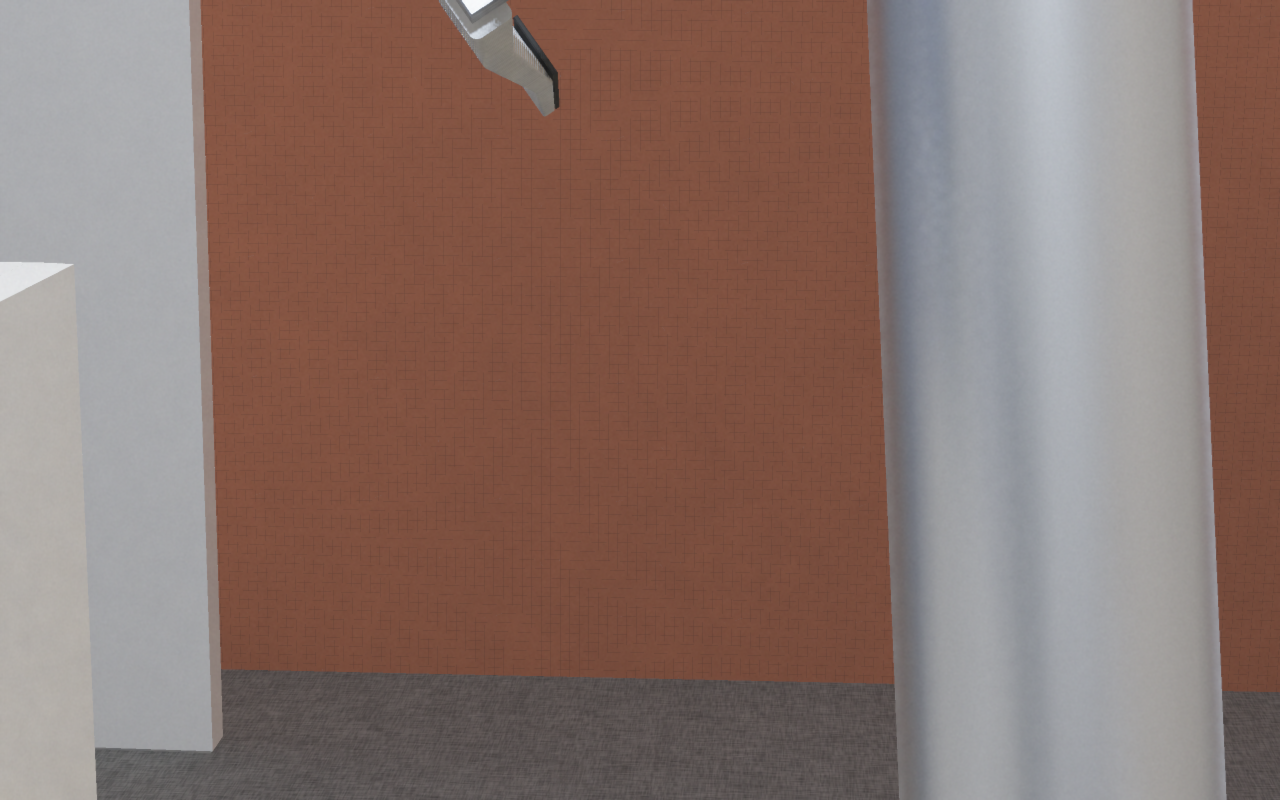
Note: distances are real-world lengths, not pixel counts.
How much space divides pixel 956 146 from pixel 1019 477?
0.05 meters

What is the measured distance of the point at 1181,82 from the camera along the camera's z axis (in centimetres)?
37.6

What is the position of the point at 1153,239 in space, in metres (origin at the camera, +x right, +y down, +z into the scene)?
(0.078, -0.024, 0.369)

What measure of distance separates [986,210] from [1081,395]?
0.03 meters

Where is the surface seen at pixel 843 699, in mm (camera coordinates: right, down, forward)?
(261, 384, 3107)

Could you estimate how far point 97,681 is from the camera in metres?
2.89

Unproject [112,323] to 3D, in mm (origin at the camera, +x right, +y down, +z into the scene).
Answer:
(-608, -88, 2792)

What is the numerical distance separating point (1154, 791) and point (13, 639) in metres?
0.17

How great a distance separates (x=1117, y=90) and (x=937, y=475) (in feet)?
0.21

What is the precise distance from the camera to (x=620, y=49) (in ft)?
9.86

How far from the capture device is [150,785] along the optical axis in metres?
2.80

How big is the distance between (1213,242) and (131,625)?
4.612 ft

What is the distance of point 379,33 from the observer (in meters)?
3.02

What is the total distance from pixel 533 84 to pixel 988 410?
0.32 metres

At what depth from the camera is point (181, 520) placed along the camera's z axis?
9.308 feet

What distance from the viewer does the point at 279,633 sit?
125.57 inches

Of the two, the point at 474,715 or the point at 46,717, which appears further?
the point at 474,715

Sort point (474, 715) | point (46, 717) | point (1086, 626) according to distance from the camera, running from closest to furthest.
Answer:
1. point (1086, 626)
2. point (46, 717)
3. point (474, 715)

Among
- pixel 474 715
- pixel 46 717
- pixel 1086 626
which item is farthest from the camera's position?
pixel 474 715

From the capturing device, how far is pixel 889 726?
301.1cm

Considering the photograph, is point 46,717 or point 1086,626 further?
point 46,717

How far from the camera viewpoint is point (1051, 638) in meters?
0.36
